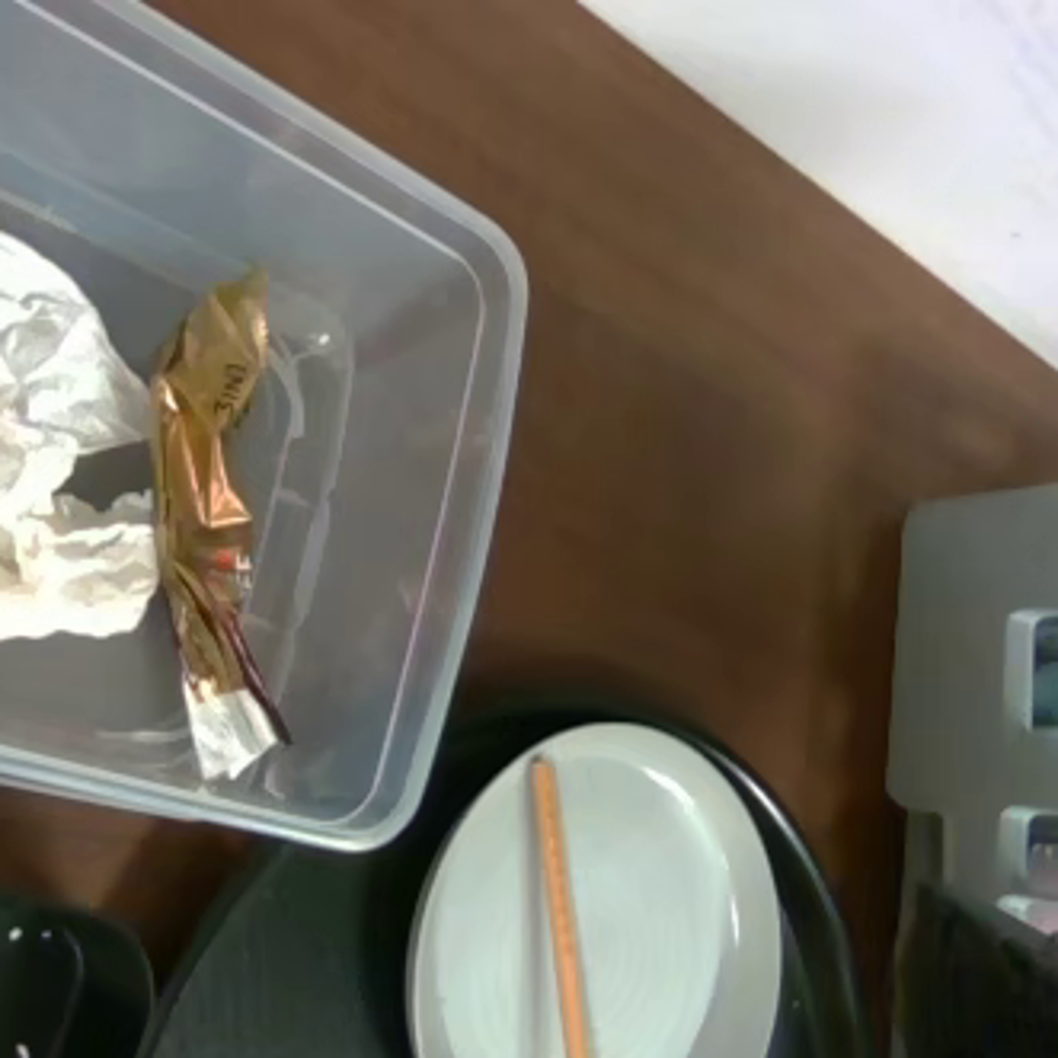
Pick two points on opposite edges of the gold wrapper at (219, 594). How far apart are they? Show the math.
Real size ≈ 15.1 cm
Endpoints: (205, 297), (228, 773)
Size in the image = √((228 - 205)² + (773 - 297)²) = 477 px
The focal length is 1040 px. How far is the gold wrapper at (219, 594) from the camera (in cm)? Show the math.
Depth = focal length · real size / size in the image = 1040 · 15.1 / 477 = 32.9 cm
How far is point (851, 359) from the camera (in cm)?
57.2
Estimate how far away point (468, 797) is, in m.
0.400
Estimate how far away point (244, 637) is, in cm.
32.5
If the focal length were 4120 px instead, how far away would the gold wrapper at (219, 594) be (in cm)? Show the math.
Depth = focal length · real size / size in the image = 4120 · 15.1 / 477 = 130.4 cm
